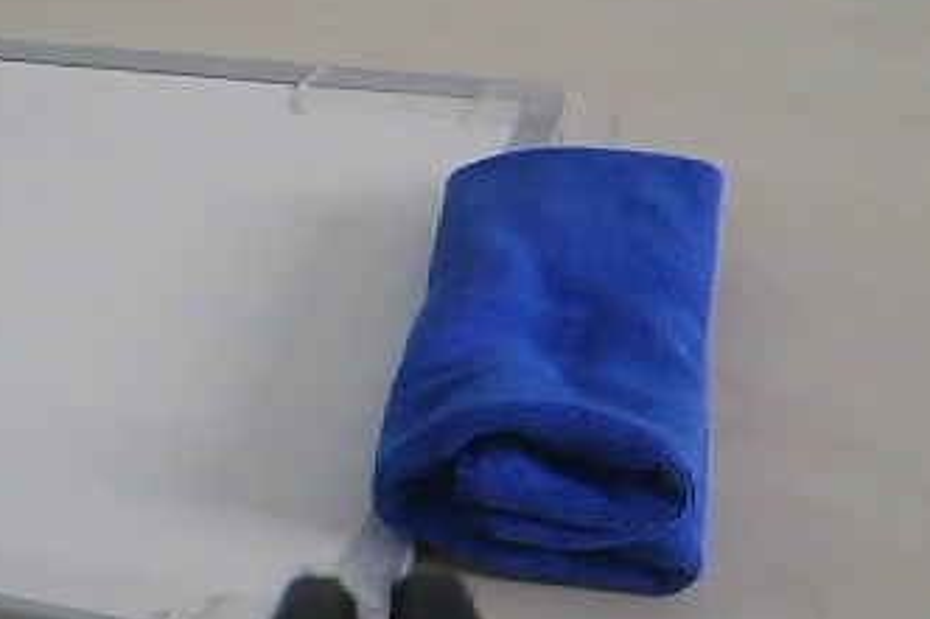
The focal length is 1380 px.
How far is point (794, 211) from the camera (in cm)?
45.8
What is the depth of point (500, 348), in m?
0.36
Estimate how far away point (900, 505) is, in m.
0.35
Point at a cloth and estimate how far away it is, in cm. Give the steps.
Pixel: (542, 446)
Endpoints: (403, 357), (708, 376)
Apparent size = √((708 − 403)² + (376 − 357)²) = 306 px
Physical size ≈ 8.0 cm
Depth = focal length × physical size ÷ apparent size = 1380 × 8.0 ÷ 306 = 36.1 cm
